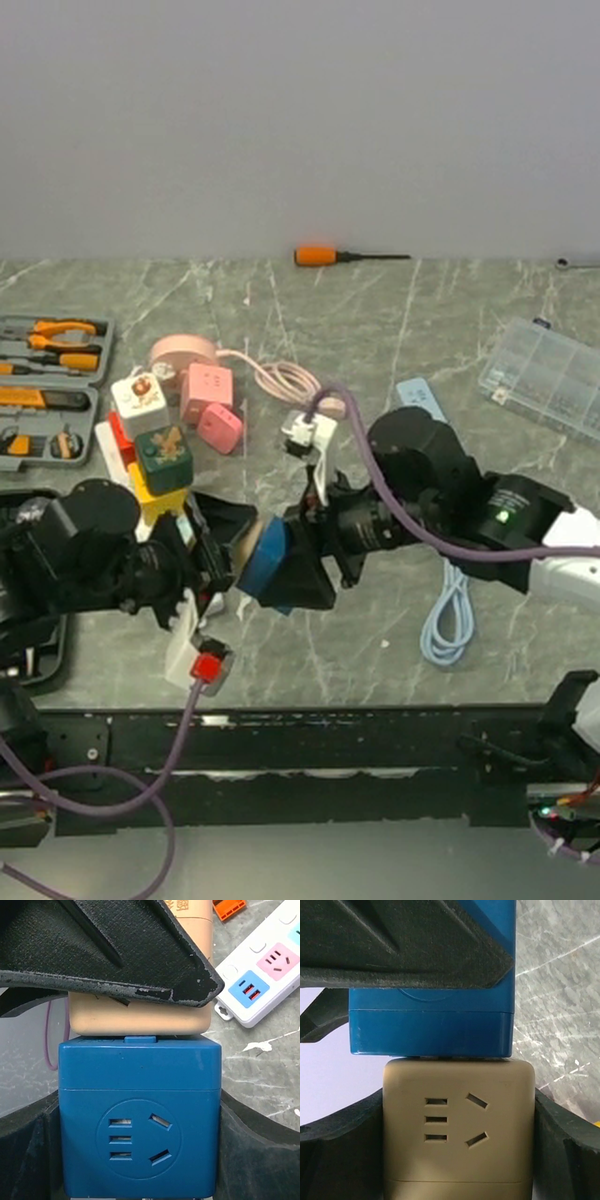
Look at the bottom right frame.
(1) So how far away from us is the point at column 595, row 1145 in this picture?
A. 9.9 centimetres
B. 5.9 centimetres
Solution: B
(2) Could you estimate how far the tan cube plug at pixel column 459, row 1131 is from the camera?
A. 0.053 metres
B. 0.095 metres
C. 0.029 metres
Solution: B
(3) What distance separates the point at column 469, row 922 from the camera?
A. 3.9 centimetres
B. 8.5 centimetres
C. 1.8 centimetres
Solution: B
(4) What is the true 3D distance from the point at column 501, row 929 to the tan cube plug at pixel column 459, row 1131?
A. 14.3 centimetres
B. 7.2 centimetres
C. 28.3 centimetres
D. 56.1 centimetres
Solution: B
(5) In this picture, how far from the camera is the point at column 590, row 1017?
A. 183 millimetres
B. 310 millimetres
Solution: B
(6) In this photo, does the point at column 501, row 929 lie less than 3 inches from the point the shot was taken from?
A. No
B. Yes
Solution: A
